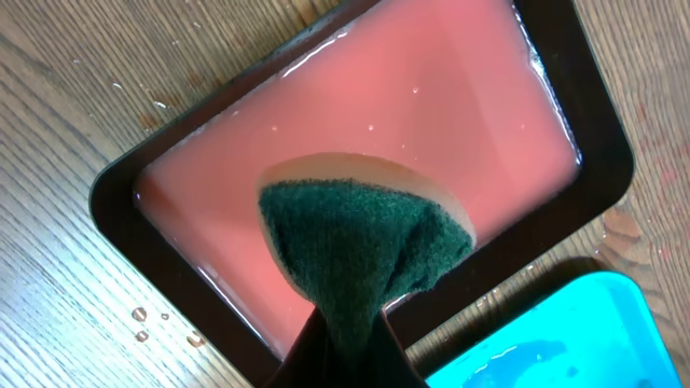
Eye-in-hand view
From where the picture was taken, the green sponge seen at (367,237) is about 0.08 m away.
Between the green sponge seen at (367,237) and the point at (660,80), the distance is 0.30 m.
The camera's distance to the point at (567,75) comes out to 0.21 m.
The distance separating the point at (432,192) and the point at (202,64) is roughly 0.16 m.
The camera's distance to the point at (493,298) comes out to 0.27 m.
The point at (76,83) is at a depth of 0.19 m.
